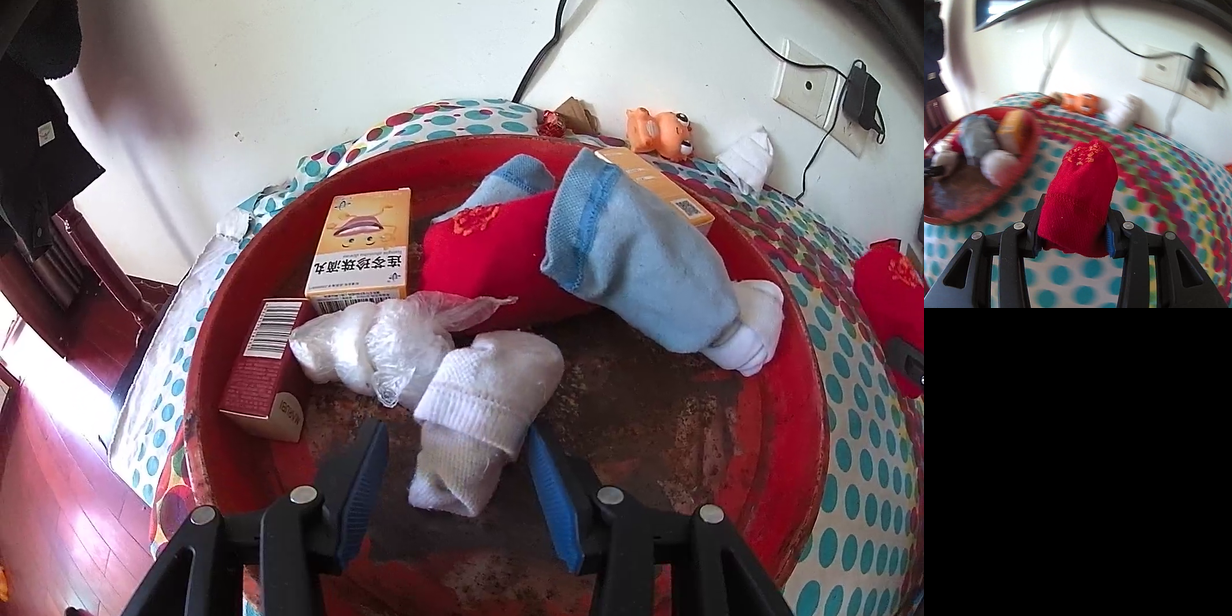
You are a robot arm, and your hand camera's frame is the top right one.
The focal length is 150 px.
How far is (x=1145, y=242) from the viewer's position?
0.196 feet

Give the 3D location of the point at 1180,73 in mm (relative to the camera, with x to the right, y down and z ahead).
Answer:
(208, -166, 207)

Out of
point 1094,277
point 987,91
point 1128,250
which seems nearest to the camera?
point 1128,250

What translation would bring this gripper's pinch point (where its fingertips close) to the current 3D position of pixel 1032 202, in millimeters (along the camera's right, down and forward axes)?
(-60, 23, 60)

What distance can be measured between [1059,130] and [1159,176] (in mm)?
222

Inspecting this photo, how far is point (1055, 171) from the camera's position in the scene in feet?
0.753

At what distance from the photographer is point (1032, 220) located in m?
0.081

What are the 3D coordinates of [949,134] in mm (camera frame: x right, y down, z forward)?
(-325, -55, 260)

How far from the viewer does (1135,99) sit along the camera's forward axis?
29.1cm

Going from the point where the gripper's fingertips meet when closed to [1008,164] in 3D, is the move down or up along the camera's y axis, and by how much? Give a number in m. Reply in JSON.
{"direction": "up", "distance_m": 0.029}

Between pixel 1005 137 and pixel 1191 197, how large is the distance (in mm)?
340

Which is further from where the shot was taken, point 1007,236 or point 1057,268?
point 1057,268

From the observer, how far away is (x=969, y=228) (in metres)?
0.143

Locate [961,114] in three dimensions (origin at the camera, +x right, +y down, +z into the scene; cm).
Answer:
(-109.4, -40.0, 102.1)

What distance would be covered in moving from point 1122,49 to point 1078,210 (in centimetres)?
32.8

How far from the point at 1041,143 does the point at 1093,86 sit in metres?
0.198

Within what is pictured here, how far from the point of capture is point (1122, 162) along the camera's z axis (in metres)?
0.249

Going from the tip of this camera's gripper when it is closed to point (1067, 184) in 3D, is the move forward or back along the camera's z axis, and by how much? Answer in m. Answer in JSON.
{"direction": "back", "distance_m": 0.041}

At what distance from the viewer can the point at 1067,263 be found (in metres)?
0.129

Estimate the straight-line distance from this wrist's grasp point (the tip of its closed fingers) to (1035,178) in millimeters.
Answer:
110

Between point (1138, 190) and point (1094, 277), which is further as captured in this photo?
point (1138, 190)

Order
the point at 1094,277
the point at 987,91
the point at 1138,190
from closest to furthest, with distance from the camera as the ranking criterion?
1. the point at 1094,277
2. the point at 1138,190
3. the point at 987,91

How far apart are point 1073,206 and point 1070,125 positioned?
0.271 metres

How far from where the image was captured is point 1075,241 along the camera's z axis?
0.229ft

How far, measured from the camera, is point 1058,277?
11.5 centimetres

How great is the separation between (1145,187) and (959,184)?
12.71 inches

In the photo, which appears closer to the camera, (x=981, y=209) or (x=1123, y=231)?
(x=1123, y=231)
